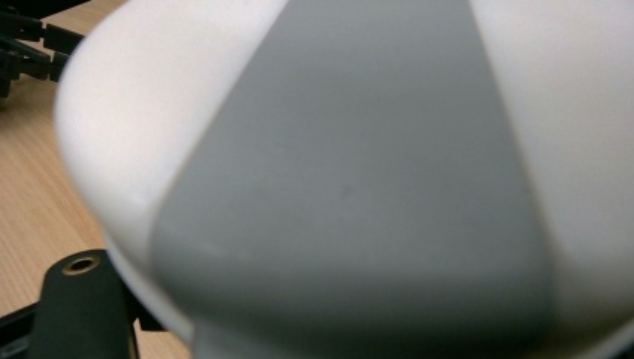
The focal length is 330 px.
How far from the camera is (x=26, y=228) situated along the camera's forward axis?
0.201m

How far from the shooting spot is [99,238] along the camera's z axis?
0.190m

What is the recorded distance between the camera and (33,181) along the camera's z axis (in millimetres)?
228

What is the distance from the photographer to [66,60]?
281 mm

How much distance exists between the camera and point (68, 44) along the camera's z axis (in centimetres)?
32.4

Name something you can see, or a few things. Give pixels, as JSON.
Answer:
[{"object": "bowl", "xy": [359, 172]}]

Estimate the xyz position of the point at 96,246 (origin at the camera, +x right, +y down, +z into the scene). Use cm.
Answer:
(-12.7, 3.9, 18.7)

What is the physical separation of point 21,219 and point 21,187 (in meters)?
0.033

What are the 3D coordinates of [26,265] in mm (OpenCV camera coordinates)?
(-164, 49, 182)

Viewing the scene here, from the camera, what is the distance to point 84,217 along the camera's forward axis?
0.202 meters

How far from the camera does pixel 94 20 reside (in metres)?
0.419

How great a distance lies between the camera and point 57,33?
0.316m
